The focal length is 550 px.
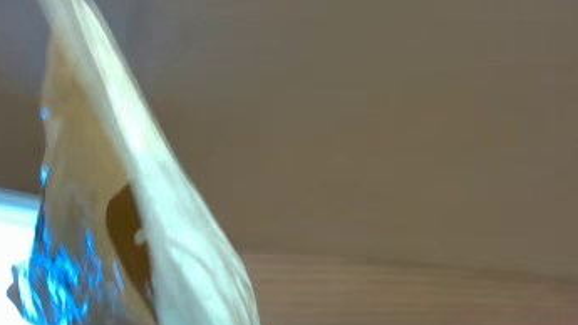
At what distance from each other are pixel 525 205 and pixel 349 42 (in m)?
0.247

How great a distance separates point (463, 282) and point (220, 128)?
0.298m

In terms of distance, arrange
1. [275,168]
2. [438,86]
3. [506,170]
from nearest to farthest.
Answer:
[438,86]
[275,168]
[506,170]

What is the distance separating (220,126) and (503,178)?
0.762 feet

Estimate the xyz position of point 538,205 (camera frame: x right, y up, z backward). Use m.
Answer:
(0.211, -0.037, -0.474)

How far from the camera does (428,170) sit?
1.373 feet

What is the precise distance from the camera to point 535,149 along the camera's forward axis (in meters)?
0.417

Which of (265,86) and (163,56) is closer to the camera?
(163,56)

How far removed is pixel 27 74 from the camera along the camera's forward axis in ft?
1.001

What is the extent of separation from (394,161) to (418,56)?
95 millimetres

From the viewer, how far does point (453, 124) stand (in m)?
0.385

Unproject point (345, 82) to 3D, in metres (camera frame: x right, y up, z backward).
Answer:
(0.035, 0.049, -0.344)

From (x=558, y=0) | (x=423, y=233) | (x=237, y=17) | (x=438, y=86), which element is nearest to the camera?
(x=237, y=17)

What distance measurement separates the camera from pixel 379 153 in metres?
0.398

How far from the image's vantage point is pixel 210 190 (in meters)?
0.404

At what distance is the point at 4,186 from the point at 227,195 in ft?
0.520

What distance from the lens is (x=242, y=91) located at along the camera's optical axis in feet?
1.107

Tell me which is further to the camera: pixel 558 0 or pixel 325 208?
pixel 325 208

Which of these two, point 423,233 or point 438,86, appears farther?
point 423,233

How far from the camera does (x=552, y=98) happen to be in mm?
377

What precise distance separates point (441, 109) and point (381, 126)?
0.134ft

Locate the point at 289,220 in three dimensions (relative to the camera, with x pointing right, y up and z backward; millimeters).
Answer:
(-1, -47, -444)

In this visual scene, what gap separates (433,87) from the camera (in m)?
0.356
